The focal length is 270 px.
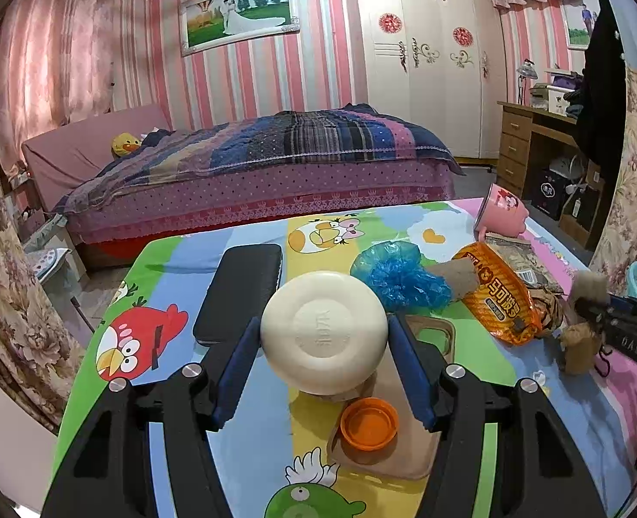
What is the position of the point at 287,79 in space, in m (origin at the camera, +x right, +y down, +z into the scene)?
(-0.342, -1.910, 2.373)

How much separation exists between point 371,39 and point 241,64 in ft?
4.614

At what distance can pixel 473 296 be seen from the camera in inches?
9.80

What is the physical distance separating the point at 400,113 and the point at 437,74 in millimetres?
577

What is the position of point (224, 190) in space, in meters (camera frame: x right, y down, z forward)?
(-0.386, -0.277, 1.026)

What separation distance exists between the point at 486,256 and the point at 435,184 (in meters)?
0.868

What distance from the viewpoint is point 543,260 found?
10.95 inches

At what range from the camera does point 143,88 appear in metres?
2.049

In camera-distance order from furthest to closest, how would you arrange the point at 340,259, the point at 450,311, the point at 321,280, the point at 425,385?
the point at 340,259
the point at 450,311
the point at 321,280
the point at 425,385

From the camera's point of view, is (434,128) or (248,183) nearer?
(248,183)

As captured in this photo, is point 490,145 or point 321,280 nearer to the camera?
point 321,280

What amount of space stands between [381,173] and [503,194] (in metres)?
0.752

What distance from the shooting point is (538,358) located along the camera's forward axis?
0.573ft

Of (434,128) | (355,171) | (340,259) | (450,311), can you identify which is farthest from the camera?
(434,128)

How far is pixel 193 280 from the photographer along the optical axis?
0.327 m

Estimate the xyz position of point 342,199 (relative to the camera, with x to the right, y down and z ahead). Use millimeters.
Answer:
(97, -244, 1069)

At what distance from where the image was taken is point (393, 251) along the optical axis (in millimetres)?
241

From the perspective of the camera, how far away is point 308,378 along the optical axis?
0.338 ft

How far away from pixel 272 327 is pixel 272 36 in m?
3.112

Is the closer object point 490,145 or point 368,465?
point 368,465

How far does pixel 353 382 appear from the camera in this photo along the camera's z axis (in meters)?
0.105

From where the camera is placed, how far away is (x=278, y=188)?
1037 mm

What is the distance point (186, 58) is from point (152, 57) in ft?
1.601
